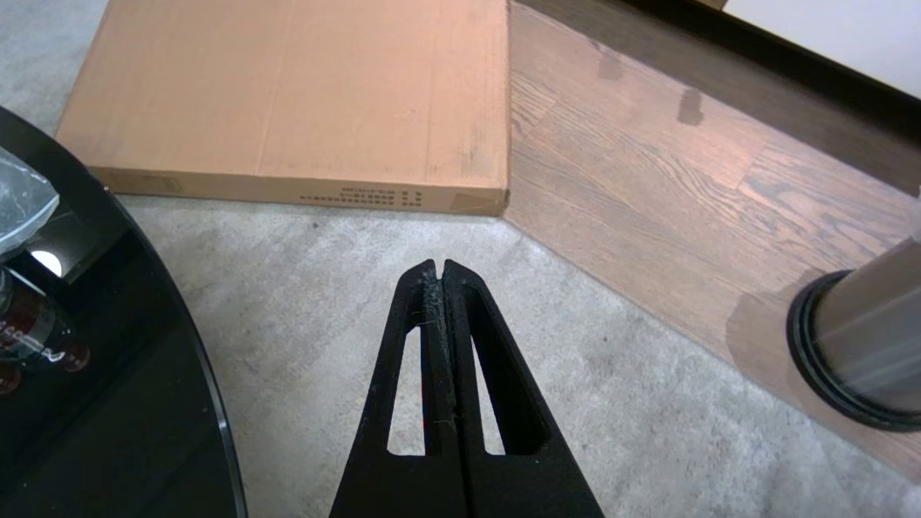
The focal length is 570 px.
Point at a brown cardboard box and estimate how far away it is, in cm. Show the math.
Position in the image: (303, 95)
Endpoints: (68, 101), (508, 101)
Apparent size = 508 - 68 = 440 px
True size ≈ 69.8 cm
Distance from the camera = focal length · true size / apparent size = 570 · 69.8 / 440 = 90.4 cm
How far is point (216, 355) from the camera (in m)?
0.80
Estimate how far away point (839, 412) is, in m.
0.76
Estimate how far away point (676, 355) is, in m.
0.80
